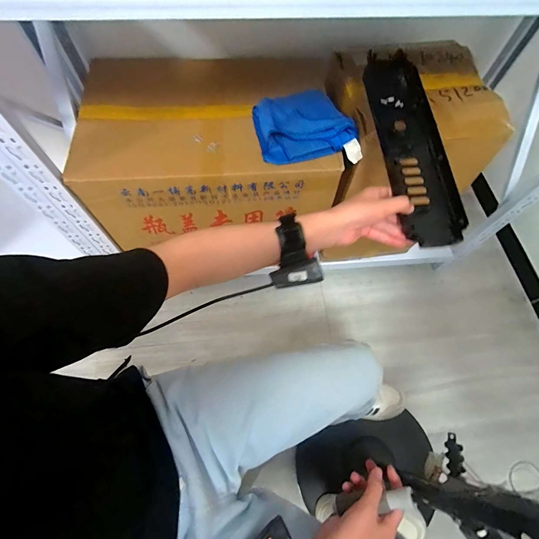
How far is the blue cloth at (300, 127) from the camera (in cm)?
66.1
